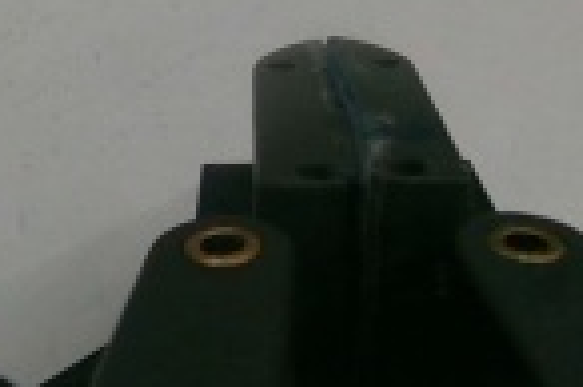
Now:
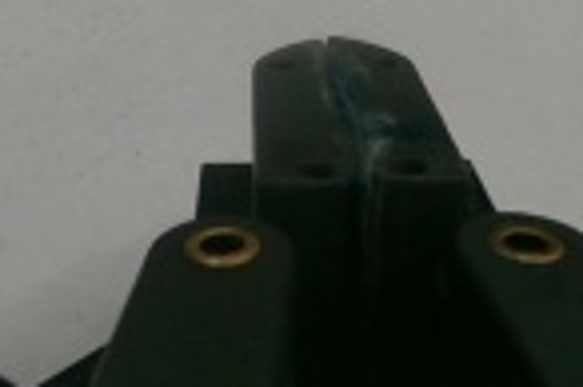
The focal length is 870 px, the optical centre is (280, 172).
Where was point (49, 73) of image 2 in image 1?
[70, 40]
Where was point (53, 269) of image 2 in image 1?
[74, 249]
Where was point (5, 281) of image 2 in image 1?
[25, 262]
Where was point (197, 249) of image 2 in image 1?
on the gripper
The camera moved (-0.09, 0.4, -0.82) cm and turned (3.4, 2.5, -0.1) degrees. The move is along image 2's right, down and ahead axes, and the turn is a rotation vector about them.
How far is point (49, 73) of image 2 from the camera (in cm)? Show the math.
In image 1: (70, 40)
Lens distortion: small
Corrected for the turn = (70, 40) rotated by (-3.4, -2.5, 0.1) degrees = (31, 91)
Disparity in x = 31 − 49 = -18 px
Pixels from centre = 31 − 280 = -249 px
Depth = (focal length × move right − pixels from centre × move ahead) / disparity = (870 × (-0.09) − (-249) × (-0.82)) / (-18) = (-78.3 − 204.18) / (-18) = -282.48 / (-18) = 15.7 cm
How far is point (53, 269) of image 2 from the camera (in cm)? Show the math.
In image 1: (74, 249)
Lens distortion: small
Corrected for the turn = (74, 249) rotated by (-3.4, -2.5, 0.1) degrees = (32, 302)
Disparity in y = 302 − 269 = 33 px
Pixels from centre = 302 − 172 = 130 px
Depth = (focal length × move down − pixels from centre × move ahead) / disparity = (870 × 0.4 − 130 × (-0.82)) / 33 = (348 − (-106.6)) / 33 = 454.6 / 33 = 13.8 cm
